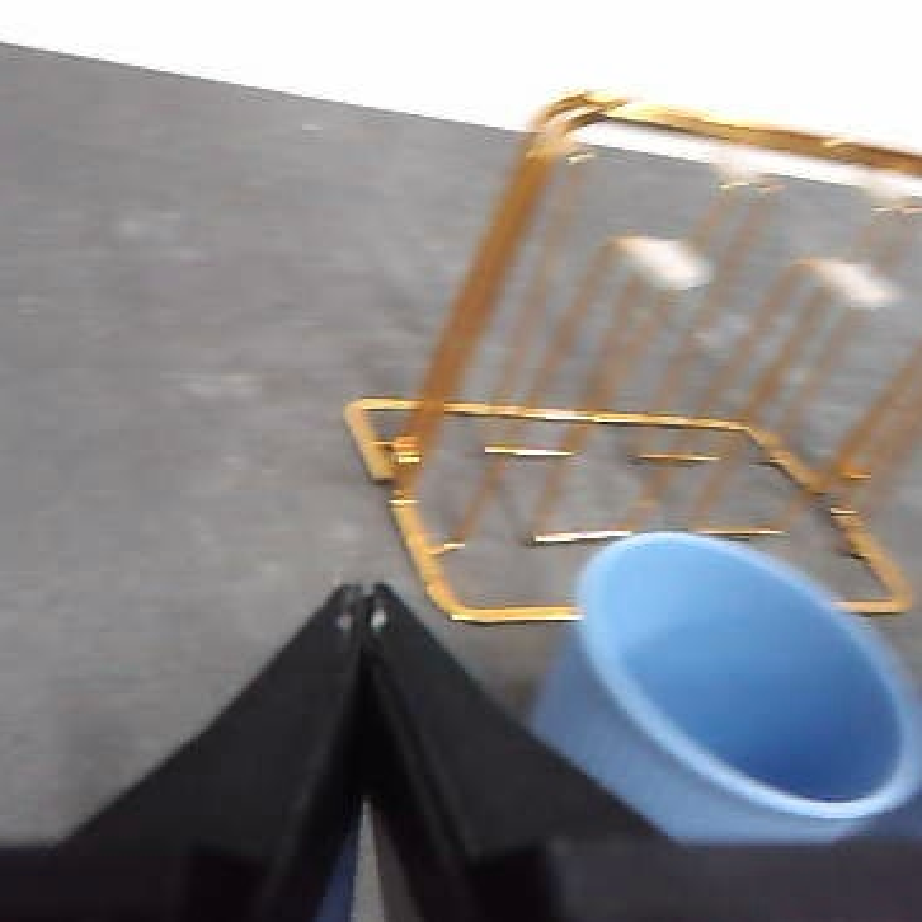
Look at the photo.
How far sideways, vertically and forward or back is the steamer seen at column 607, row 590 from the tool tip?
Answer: I don't see any steamer in this image.
